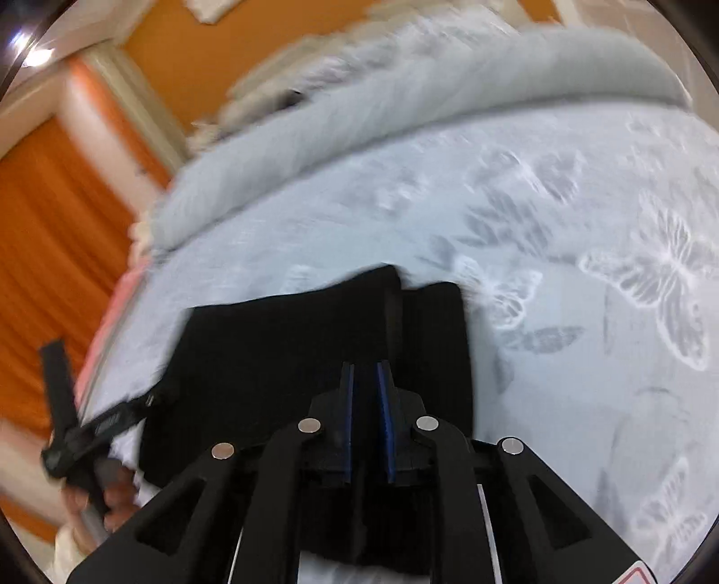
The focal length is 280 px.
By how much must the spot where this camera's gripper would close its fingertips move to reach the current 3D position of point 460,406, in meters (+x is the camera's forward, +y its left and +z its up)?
(0.005, -0.052, -0.018)

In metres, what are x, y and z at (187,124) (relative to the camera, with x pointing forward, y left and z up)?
(1.502, 1.329, 1.369)

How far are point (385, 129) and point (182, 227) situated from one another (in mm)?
725

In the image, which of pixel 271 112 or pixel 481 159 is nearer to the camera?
pixel 481 159

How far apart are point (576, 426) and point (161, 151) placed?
217.9 cm

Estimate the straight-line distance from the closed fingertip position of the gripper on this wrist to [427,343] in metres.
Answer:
0.053

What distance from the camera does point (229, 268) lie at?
446 millimetres

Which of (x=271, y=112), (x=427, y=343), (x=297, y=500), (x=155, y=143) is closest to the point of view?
(x=297, y=500)

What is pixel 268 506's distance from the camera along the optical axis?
0.154 ft

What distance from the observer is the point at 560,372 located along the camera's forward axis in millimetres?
124

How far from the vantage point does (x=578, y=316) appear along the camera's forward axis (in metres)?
0.136

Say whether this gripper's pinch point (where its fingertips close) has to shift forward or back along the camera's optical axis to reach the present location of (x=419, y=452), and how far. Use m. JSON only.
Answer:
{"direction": "back", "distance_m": 0.060}

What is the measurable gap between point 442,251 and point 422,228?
1.72 inches

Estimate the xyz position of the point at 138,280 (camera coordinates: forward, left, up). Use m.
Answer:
(1.340, 1.396, 0.142)

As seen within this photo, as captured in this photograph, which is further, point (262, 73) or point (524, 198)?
point (262, 73)

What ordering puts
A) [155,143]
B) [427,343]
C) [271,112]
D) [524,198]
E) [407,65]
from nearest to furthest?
1. [427,343]
2. [524,198]
3. [407,65]
4. [271,112]
5. [155,143]

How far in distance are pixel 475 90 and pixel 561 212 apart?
338 millimetres

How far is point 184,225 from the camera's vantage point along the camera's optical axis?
769mm

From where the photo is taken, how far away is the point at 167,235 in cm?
80.8

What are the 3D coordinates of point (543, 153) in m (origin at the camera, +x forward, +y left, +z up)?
(0.245, -0.218, 0.178)

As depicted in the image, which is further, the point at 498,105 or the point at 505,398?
the point at 498,105

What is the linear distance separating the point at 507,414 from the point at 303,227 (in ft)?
1.163

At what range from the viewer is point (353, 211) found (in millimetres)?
346

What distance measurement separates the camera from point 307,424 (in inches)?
2.99

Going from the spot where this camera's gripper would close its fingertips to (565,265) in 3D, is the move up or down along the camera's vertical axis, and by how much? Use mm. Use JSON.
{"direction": "up", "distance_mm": 63}

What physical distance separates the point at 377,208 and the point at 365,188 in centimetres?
7.4

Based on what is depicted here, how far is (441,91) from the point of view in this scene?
0.377 meters
